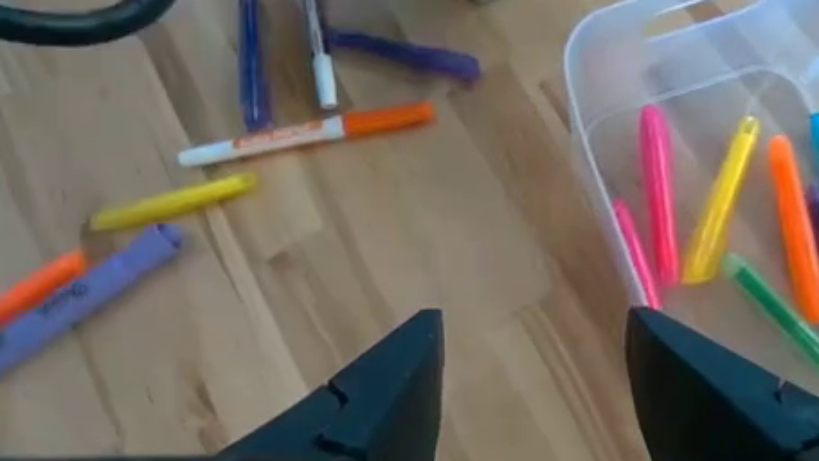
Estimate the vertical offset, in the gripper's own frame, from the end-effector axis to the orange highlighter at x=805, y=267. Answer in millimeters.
52 down

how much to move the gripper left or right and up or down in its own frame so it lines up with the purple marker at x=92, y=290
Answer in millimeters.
205 to the left, 73 down

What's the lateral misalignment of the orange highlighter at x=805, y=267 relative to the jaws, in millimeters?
134 to the right

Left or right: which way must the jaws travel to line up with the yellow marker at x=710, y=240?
right

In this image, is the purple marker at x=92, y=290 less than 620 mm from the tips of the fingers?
Yes.

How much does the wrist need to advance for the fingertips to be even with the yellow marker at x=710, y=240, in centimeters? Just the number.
15.8

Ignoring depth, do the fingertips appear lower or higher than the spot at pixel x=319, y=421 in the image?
Higher.

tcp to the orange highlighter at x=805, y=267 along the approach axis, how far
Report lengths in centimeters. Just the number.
14.6

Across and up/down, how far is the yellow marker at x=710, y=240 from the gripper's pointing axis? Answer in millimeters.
94 to the right, 44 down

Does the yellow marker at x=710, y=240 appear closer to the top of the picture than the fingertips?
Yes.

